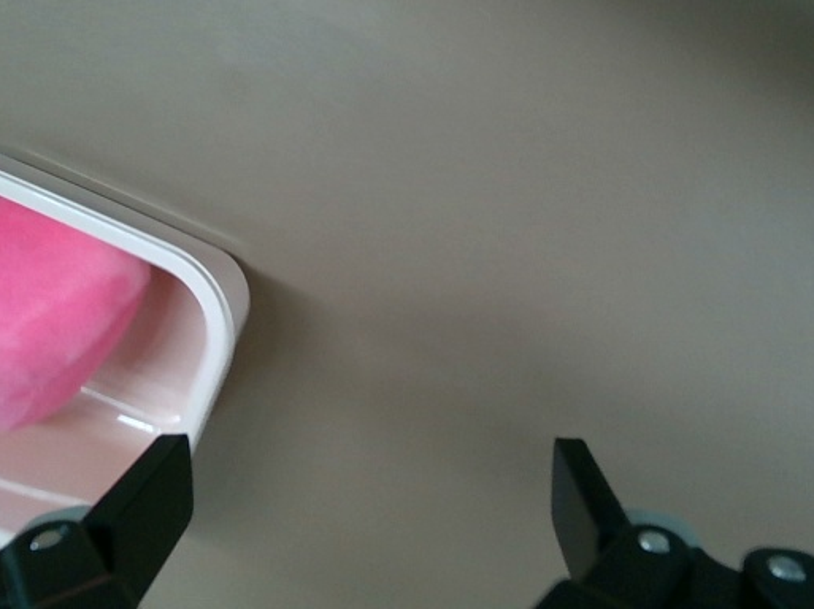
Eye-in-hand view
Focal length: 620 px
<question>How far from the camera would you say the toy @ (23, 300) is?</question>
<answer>0.419 metres.</answer>
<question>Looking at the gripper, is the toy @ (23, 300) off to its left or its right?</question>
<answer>Left.</answer>
